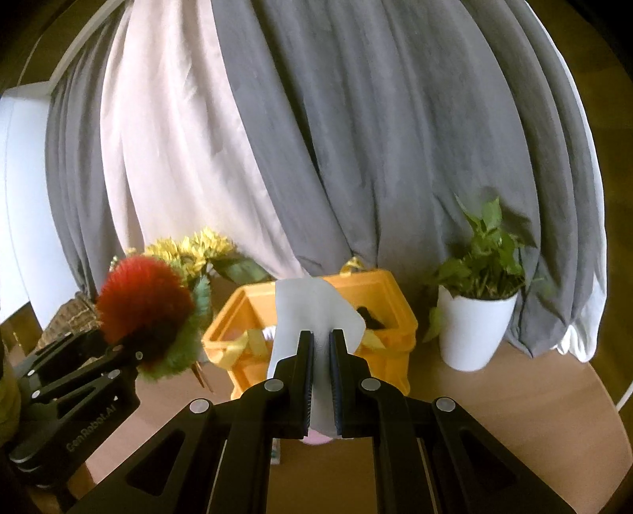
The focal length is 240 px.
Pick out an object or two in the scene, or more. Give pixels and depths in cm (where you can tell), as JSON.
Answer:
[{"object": "white cloth", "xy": [313, 313], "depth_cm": 14.0}, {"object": "wooden table", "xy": [515, 416]}, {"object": "white potted plant", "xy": [471, 329], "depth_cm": 29.2}, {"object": "orange basket", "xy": [392, 313], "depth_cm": 33.5}]

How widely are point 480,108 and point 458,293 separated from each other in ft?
0.971

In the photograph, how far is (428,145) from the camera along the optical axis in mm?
396

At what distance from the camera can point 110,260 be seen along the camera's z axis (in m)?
0.617

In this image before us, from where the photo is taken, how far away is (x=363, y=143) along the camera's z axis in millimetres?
416

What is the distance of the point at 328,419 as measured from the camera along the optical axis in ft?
0.320

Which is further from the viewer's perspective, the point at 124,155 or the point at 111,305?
the point at 124,155

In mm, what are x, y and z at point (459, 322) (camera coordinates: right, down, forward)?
(207, 92, 303)

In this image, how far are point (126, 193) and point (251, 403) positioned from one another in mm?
726

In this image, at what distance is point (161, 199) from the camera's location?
1.569ft

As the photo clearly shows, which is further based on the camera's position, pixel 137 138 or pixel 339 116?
pixel 137 138

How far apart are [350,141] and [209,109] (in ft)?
1.013

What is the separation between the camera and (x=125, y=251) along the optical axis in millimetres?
580

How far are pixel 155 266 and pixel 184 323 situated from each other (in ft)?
0.125

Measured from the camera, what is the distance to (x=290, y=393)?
70 mm

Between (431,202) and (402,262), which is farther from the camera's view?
(402,262)

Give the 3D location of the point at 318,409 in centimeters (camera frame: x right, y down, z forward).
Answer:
(0.1, 7.3, 10.1)

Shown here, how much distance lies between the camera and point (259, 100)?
0.383m
